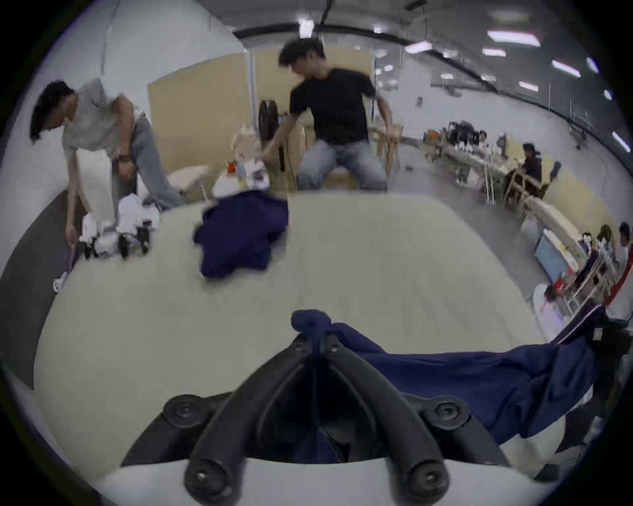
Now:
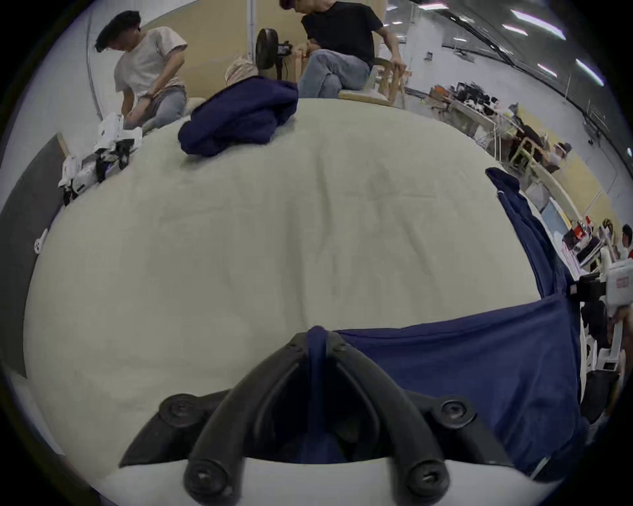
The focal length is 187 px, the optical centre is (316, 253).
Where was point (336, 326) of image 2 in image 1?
hidden
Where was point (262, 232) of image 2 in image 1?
[263, 360]
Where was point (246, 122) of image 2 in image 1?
[246, 253]
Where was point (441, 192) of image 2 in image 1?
[394, 312]
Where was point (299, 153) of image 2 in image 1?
[287, 286]
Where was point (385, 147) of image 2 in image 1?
[356, 268]
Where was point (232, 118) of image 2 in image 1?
[236, 251]
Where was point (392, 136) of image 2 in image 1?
[365, 250]
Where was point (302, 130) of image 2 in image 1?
[290, 253]
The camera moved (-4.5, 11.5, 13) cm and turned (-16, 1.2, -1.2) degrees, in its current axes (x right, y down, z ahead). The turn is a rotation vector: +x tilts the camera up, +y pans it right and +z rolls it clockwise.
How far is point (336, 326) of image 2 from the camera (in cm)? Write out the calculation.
Same point in image 1: hidden, so can't triangulate
Depth ≈ 13.5 cm
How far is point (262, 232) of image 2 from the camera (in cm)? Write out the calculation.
Same point in image 1: (263, 360)
Lens distortion: too large to triangulate
Depth ≈ 17.9 cm
